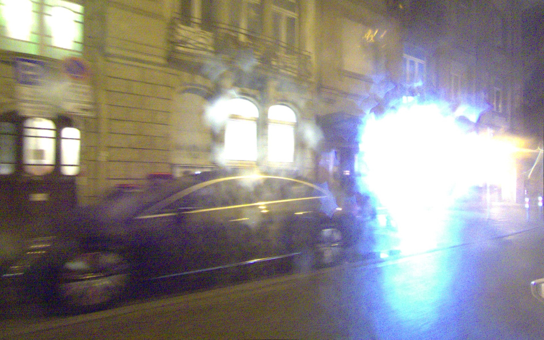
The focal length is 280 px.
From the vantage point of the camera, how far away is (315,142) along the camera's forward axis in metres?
9.43

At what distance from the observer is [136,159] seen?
6.72m

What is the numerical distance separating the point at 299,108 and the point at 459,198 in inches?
399

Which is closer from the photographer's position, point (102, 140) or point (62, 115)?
point (62, 115)

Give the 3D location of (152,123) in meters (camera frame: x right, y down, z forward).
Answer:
(-3.00, -1.16, 6.89)

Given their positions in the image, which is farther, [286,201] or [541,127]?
[541,127]

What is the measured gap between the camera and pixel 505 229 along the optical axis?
7.67 metres

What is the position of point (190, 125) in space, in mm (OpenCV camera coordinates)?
(-2287, -1230, 7614)

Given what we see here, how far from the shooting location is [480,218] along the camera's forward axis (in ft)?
31.3

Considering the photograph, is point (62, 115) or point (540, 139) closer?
point (62, 115)

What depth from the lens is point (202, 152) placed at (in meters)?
7.79

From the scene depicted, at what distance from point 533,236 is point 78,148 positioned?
36.5 feet

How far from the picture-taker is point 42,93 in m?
4.55

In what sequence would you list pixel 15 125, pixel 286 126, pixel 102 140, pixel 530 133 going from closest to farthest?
pixel 15 125
pixel 102 140
pixel 286 126
pixel 530 133

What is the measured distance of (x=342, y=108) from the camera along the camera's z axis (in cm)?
1008

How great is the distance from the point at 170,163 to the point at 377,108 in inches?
321

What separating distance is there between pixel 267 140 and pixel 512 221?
8725mm

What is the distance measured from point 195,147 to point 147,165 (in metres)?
1.37

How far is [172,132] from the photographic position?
726 cm

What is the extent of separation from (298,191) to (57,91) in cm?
422

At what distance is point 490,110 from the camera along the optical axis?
15634 mm

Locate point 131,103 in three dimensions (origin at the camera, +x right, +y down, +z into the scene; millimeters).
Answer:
(-3399, -1570, 6653)

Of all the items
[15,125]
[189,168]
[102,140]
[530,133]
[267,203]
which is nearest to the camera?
[267,203]
